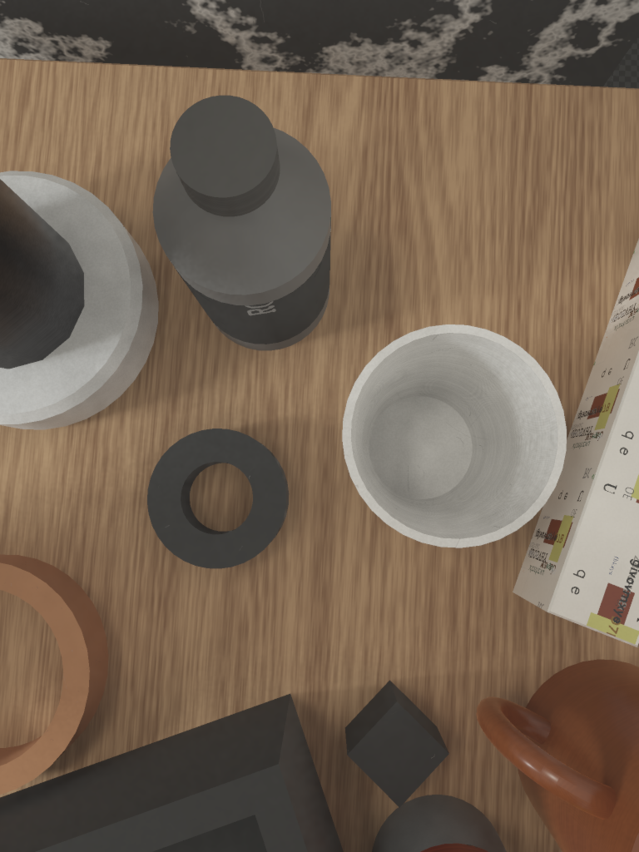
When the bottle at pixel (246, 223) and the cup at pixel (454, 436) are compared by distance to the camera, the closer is the bottle.
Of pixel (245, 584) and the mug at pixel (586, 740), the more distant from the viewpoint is pixel (245, 584).
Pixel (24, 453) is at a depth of 307 mm.
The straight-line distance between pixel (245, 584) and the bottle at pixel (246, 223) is 171 mm.
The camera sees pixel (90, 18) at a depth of 503 mm.
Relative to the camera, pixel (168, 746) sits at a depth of 281 mm.
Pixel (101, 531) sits 304 mm from the camera.
